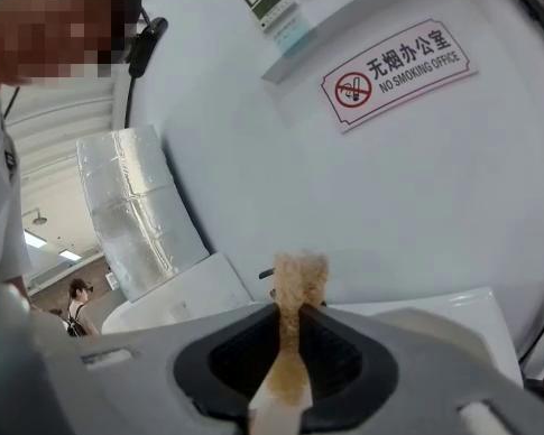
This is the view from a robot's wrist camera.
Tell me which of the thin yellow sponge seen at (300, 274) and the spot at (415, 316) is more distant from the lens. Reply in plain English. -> I'd go with the spot at (415, 316).
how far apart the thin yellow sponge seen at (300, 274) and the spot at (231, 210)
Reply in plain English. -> Close to 47.0 centimeters.
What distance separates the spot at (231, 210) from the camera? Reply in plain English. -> The camera is 55.1 centimeters from the spot at (231, 210).
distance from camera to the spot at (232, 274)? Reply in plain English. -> 66.2 centimeters from the camera.
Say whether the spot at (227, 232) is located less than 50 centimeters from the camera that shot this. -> No
